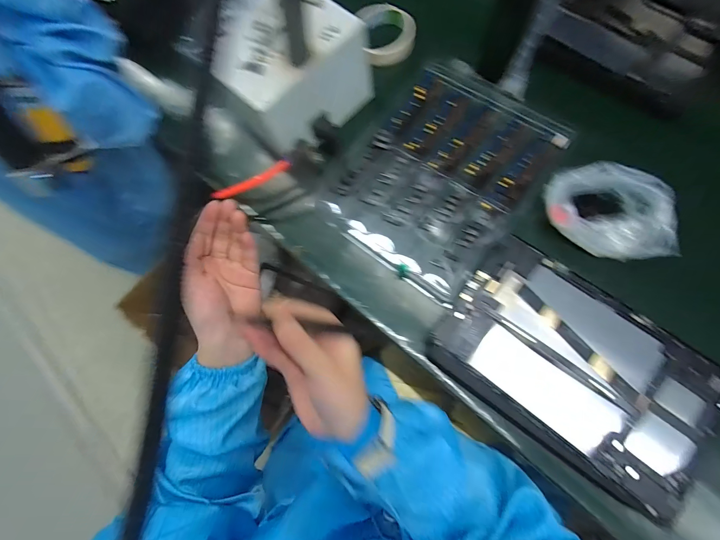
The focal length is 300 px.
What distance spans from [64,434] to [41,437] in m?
0.070

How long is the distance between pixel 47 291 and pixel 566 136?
6.040 feet

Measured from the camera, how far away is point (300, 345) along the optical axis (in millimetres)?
214

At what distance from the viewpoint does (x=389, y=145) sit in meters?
0.406

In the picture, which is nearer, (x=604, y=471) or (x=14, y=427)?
(x=604, y=471)

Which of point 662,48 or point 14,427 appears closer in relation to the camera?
point 662,48

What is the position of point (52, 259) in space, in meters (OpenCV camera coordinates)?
(-1.283, -0.044, 1.263)

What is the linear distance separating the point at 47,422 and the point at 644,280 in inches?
76.36

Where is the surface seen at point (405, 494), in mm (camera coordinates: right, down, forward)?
(36, 177, 239)

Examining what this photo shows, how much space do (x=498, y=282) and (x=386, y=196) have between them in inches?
6.70

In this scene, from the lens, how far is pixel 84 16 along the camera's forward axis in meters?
0.376

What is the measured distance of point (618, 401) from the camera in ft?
0.927

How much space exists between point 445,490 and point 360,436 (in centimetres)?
8.8

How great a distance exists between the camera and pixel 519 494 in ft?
0.877

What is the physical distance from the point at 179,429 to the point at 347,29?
439 millimetres

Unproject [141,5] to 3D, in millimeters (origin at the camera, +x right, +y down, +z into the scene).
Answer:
(-340, -413, 471)

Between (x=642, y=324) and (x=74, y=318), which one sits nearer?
(x=642, y=324)

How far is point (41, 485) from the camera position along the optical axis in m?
1.119

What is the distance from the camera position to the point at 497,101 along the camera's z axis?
40.0cm

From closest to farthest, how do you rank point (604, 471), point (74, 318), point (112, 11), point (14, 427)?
point (604, 471)
point (112, 11)
point (14, 427)
point (74, 318)

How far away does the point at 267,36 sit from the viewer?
0.352 metres

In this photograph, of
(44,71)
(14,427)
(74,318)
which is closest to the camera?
(44,71)

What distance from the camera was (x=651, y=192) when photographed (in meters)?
0.306
